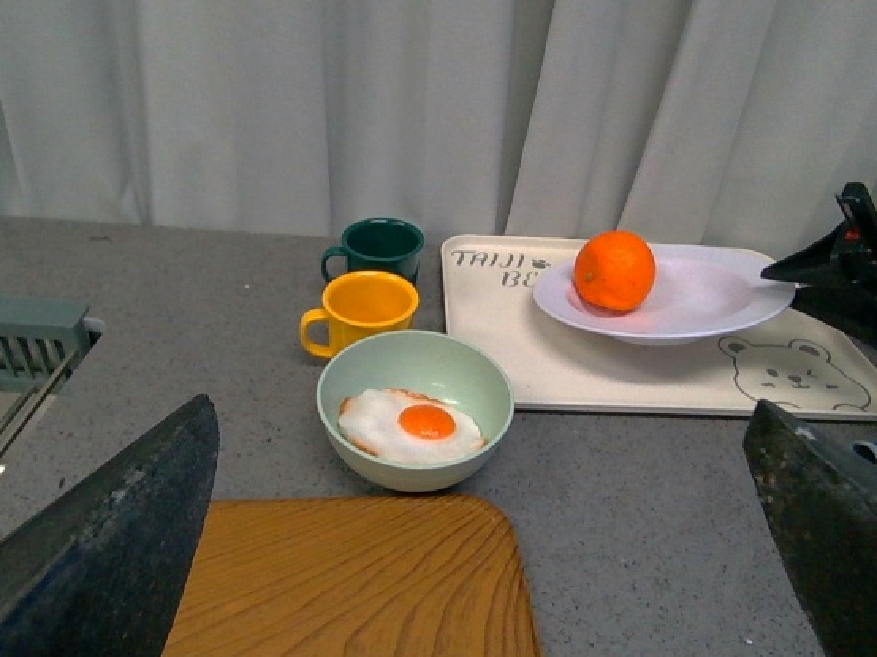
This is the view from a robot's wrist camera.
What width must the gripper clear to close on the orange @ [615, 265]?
Approximately 7.0 centimeters.
